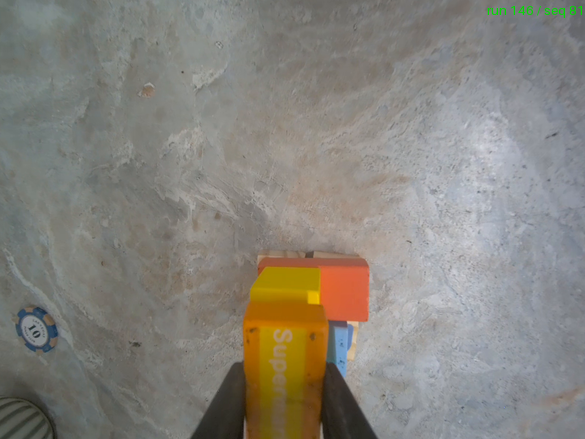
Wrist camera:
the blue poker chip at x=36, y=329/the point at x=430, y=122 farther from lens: The blue poker chip at x=36, y=329
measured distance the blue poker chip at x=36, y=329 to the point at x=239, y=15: 28 cm
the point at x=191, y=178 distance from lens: 16 cm
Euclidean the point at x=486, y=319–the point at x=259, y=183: 16 cm
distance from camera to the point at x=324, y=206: 16 cm
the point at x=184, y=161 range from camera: 16 cm
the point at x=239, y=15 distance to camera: 15 cm
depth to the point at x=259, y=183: 16 cm
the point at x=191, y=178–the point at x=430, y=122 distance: 15 cm
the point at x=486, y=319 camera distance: 15 cm
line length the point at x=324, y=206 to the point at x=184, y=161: 10 cm
